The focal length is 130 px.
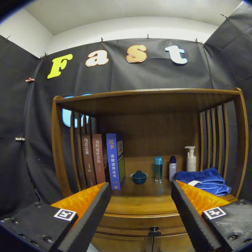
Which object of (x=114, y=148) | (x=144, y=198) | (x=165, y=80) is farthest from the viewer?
(x=165, y=80)

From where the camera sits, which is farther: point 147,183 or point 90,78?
point 90,78

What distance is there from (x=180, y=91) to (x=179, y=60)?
0.94m

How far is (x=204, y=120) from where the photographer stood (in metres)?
0.58

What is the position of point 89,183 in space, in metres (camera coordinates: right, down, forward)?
(-0.155, 0.261, 0.468)

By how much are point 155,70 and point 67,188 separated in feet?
3.41

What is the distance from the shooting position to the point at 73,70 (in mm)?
1010

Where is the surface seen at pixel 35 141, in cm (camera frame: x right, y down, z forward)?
(-84.2, 15.0, 99.1)

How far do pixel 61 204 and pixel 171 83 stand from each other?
1043mm

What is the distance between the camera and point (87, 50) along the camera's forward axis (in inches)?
40.11

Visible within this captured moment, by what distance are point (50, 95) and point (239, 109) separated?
1.28m

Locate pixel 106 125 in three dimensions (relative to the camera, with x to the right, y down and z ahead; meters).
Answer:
(-0.100, -0.005, 0.677)

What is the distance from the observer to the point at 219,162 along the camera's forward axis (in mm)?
407

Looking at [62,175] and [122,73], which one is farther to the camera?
[122,73]

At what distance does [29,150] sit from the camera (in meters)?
0.98

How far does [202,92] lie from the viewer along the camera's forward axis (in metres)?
0.26

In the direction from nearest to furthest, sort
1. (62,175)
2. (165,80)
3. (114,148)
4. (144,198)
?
1. (62,175)
2. (144,198)
3. (114,148)
4. (165,80)

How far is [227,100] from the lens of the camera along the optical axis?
0.32 m

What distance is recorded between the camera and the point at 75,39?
108.1 cm

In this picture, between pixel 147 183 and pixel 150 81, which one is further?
pixel 150 81

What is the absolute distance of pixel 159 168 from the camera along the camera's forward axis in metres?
0.54

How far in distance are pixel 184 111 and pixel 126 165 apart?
1.421 feet

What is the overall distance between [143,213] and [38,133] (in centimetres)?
112.4
